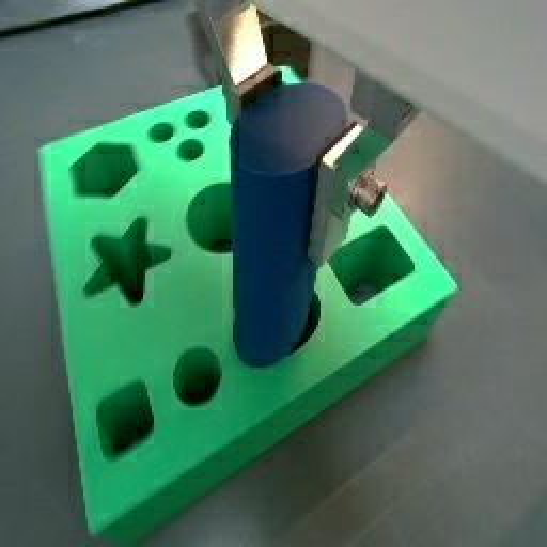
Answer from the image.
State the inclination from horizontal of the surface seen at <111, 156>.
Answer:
87°
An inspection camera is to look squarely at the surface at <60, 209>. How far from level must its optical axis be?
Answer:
90°
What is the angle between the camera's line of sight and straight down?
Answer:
37°
